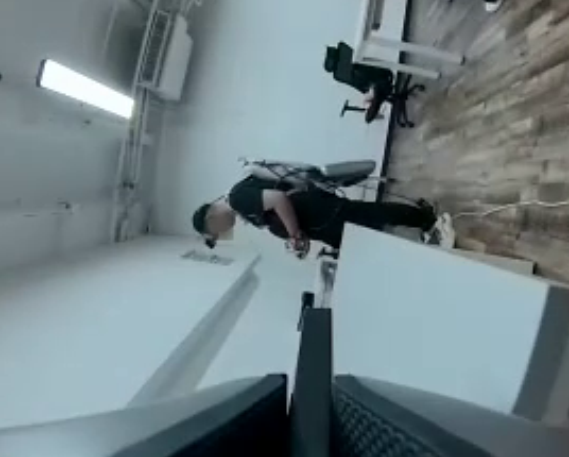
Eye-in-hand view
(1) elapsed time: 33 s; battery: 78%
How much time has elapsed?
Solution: 33 seconds
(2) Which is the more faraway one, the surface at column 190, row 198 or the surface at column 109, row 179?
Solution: The surface at column 190, row 198
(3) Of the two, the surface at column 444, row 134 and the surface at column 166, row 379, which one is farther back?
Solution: The surface at column 444, row 134
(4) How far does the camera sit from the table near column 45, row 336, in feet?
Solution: 4.8 feet
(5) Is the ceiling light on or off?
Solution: The ceiling light is on.
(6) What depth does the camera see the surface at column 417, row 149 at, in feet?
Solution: 8.6 feet
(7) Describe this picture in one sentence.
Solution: A sideways view past a dark gripper shows a person in dark clothes and a cap standing in a pale room with white furniture, an office chair and a wood-look floor.
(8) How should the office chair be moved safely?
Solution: Hold it by the backrest and roll it slowly, keeping its wheels clear of the cable on the floor.
